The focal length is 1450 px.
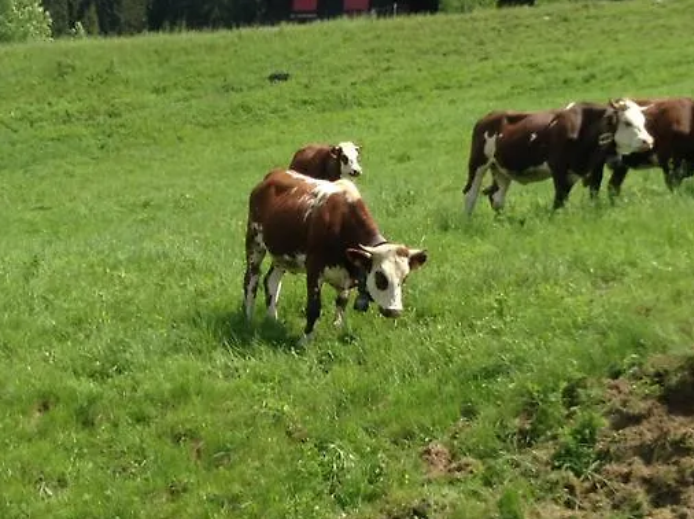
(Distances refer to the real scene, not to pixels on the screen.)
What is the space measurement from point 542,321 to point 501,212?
18.7 feet

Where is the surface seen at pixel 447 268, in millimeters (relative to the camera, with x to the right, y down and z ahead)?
(1063, 103, 15599)

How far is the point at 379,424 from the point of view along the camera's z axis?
12.1 metres

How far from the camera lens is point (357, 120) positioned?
3451 centimetres

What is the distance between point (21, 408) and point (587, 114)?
8500mm

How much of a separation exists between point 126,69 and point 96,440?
113 ft

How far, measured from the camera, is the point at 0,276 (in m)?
19.1

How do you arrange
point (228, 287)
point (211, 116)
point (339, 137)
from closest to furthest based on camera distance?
1. point (228, 287)
2. point (339, 137)
3. point (211, 116)

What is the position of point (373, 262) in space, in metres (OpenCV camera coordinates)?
(0.25, 0.04, 14.19)

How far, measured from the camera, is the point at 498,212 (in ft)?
60.9

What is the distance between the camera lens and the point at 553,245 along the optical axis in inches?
616

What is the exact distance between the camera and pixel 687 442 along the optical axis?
10.7 metres

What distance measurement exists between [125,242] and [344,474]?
10670 mm

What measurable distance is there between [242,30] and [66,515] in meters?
39.8

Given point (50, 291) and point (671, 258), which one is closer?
point (671, 258)

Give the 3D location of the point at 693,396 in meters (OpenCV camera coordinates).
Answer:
(2.61, 1.04, 11.21)

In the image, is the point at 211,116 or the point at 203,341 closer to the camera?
the point at 203,341

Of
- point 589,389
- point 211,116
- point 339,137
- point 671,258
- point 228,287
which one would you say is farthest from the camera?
point 211,116

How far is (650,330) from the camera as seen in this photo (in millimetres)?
12007

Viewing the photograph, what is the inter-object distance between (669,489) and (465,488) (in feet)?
4.93

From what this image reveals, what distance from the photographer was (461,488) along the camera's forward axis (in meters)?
11.0

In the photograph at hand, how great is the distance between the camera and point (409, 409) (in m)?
12.2
